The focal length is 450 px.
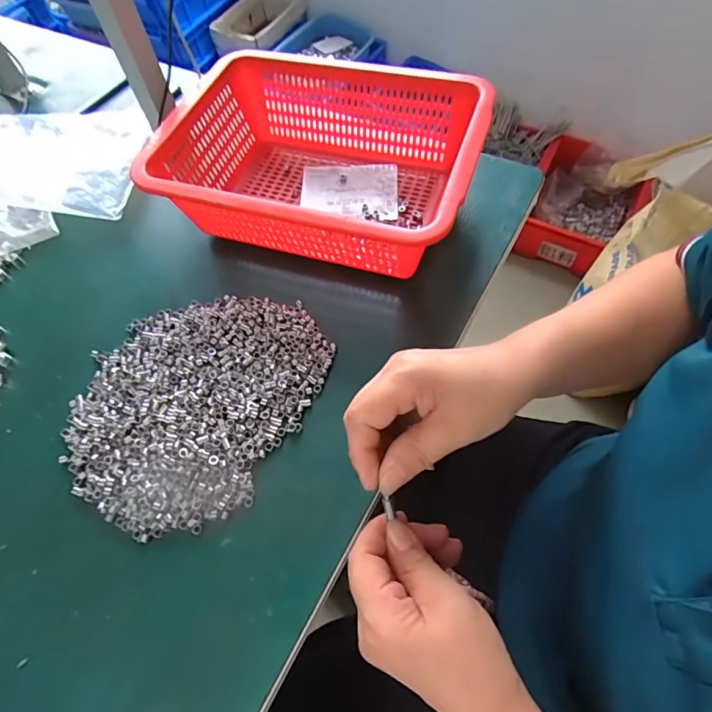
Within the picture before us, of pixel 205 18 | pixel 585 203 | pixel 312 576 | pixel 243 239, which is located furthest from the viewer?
pixel 205 18

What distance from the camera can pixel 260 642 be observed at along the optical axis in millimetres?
315

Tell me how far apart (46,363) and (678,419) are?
52.1cm

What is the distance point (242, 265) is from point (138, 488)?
9.45 inches

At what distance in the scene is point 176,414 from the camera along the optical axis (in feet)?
1.286

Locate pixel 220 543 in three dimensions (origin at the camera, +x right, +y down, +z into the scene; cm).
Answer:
(-10.3, 14.3, 34.7)

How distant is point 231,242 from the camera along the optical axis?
19.29 inches

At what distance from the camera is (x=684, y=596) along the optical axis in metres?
0.193

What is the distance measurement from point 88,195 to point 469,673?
58.2 cm

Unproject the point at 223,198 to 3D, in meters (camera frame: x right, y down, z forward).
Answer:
(-0.116, -0.138, 0.397)

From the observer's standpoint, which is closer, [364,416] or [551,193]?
[364,416]

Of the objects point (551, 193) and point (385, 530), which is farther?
point (551, 193)

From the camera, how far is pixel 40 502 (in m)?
0.371

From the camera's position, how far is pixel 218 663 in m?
0.313

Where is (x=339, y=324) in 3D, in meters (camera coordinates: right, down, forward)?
(-0.015, -0.030, 0.433)

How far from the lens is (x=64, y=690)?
1.022 ft

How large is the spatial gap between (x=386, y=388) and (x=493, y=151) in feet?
5.011

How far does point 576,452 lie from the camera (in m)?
0.470

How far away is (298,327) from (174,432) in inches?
5.60

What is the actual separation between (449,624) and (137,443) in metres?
0.281

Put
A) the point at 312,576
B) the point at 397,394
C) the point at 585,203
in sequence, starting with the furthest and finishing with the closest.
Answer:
the point at 585,203 > the point at 312,576 > the point at 397,394

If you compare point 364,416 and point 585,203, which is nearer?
point 364,416

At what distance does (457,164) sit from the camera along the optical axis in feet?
1.294
